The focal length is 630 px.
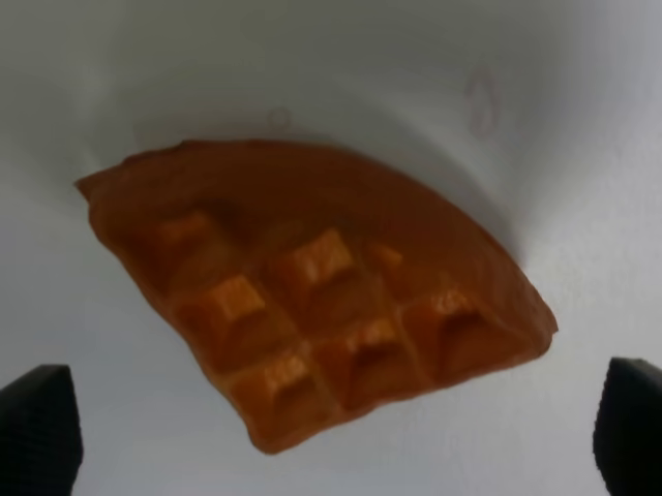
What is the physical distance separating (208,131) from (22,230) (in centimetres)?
5.4

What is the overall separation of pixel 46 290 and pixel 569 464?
14.0 cm

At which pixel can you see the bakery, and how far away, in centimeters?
[310, 311], 12.8 centimeters

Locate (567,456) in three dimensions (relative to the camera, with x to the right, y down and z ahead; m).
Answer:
(0.060, 0.053, 0.163)

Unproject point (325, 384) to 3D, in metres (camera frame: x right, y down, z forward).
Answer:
(-0.002, 0.029, 0.134)

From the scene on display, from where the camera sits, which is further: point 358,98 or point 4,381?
point 4,381

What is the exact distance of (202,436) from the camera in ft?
0.56

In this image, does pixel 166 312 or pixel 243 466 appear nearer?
pixel 166 312

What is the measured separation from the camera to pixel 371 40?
132 millimetres

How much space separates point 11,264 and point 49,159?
30mm

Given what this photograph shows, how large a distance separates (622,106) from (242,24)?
0.266 feet

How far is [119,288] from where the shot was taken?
0.516 feet

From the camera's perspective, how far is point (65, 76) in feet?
0.46

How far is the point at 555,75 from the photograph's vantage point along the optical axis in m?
0.13

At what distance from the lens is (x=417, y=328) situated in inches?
5.09

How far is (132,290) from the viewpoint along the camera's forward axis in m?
0.16

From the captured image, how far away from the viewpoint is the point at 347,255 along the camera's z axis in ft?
0.40
